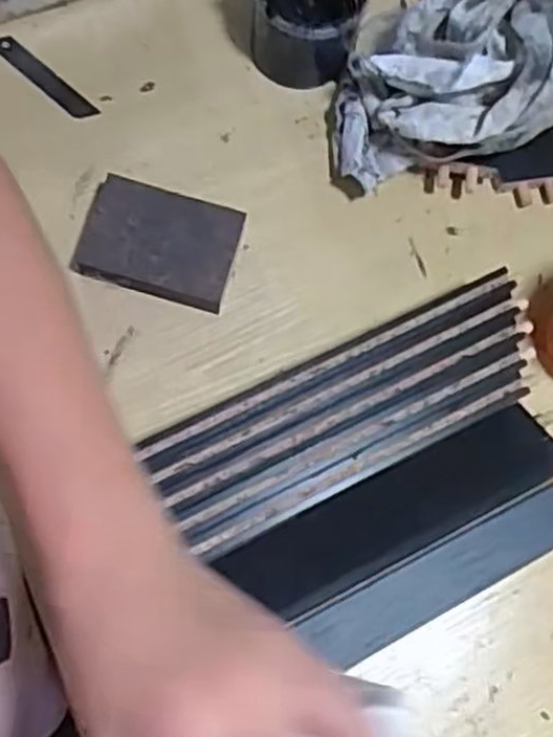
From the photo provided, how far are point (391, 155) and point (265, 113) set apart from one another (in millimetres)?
96

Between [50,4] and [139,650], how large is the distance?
1.556 ft

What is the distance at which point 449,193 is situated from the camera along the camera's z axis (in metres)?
0.57

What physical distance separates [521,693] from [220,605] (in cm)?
27.6

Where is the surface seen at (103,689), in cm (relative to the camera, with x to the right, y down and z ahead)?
(-6.1, 11.1, 28.5)

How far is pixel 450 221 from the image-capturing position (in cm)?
57.4

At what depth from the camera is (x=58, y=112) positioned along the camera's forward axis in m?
0.56

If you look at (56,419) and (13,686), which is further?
(13,686)

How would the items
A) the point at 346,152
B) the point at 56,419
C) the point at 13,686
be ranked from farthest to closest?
1. the point at 346,152
2. the point at 13,686
3. the point at 56,419

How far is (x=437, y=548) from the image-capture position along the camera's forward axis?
486mm

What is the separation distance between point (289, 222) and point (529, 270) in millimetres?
173

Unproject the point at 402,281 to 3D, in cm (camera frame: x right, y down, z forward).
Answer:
(8.8, -6.1, 56.2)

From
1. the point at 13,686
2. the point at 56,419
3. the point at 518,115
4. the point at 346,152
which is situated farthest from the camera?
the point at 346,152

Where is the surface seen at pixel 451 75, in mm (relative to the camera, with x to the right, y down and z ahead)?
(112, -187, 508)

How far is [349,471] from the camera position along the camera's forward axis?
1.577ft

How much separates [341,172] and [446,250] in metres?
0.09

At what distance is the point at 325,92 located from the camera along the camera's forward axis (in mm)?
584

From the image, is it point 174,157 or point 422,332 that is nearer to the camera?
point 422,332

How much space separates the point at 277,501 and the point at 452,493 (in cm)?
10.6

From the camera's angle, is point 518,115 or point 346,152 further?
point 346,152

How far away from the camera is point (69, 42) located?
0.57 metres

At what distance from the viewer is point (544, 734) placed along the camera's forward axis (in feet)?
1.63

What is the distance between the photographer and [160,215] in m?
0.53
